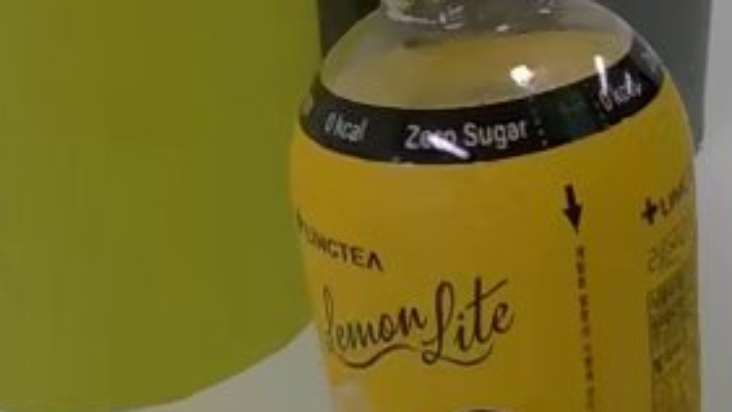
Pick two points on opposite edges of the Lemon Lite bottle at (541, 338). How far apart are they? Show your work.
Real size: about 5.7 cm
Edges: (324, 349), (694, 332)
Apparent size = sqrt((694 - 324)^2 + (349 - 332)^2) = 370 px
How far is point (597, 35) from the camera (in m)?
0.143
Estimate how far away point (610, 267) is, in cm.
13.8
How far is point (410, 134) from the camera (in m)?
0.134
